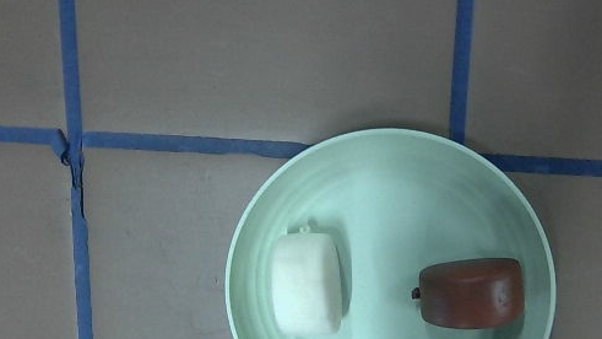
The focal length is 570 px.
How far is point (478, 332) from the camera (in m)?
0.368
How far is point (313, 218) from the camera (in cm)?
35.4
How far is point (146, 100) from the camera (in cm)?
34.9
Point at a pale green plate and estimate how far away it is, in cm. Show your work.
Location: (407, 202)
Edge pixels: (226, 288), (554, 288)
Span in pixels = 554 - 226 = 328 px
Physical span ~ 19.7 cm
Depth = focal length * physical span / span in pixels = 570 * 19.7 / 328 = 34.2 cm
